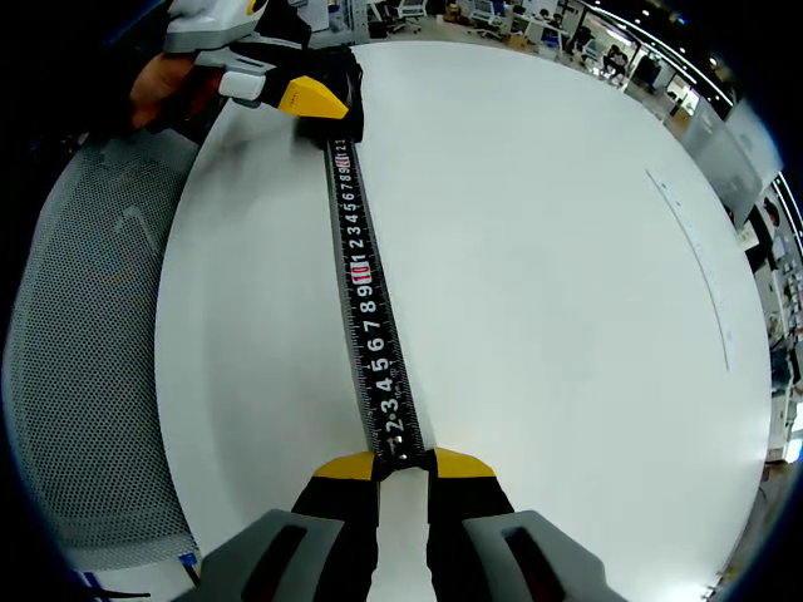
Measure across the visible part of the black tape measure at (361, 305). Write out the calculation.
Real size ≈ 2.2 cm
Opposite edges: (344, 310), (388, 299)
Size in the image = √((388 − 344)² + (310 − 299)²) = 45 px
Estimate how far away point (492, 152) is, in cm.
19.0
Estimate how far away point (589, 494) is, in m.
0.116
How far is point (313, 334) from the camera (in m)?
0.144
